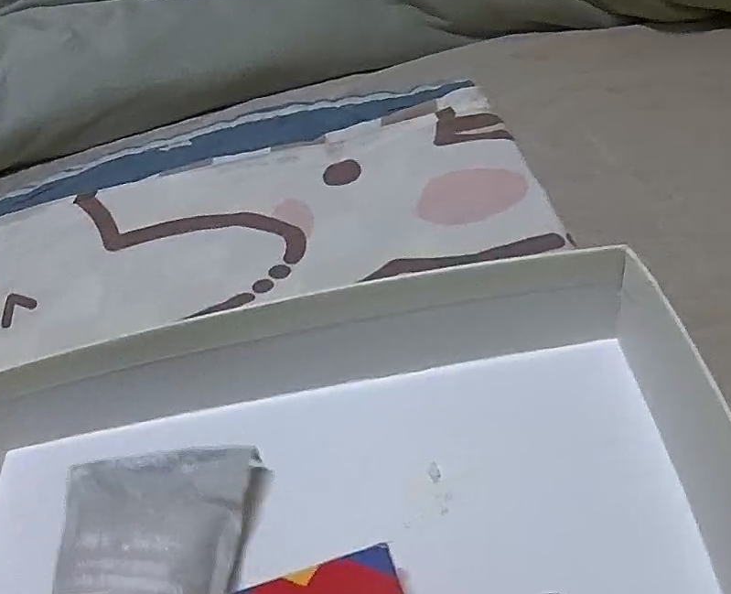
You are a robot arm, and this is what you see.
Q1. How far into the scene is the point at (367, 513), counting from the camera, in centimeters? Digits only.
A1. 24.5

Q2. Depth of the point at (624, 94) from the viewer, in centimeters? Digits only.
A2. 51.7

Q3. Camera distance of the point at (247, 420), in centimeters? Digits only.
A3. 29.1

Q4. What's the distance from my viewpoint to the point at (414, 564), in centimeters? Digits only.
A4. 22.5

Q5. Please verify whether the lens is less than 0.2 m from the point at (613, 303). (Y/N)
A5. N

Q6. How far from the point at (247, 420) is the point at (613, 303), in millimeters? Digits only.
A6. 166

